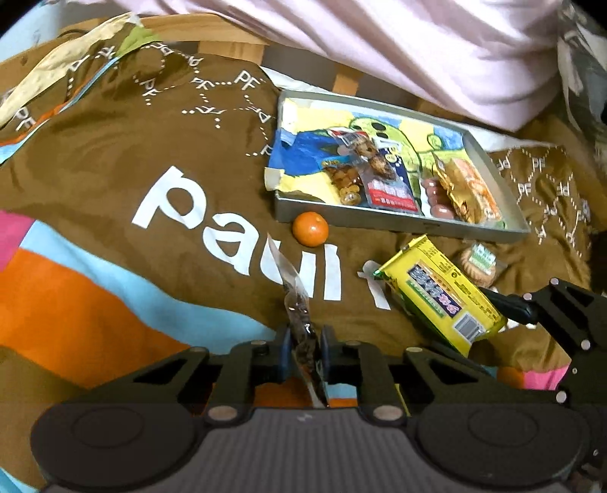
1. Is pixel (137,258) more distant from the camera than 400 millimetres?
No.
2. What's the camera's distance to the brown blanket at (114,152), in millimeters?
186
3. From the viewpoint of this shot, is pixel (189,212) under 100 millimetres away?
No.
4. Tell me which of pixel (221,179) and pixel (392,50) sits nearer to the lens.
pixel (221,179)
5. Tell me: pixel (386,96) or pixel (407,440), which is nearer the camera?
pixel (407,440)
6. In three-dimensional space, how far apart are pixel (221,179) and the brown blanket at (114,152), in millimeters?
106
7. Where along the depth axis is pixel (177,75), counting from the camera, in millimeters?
287
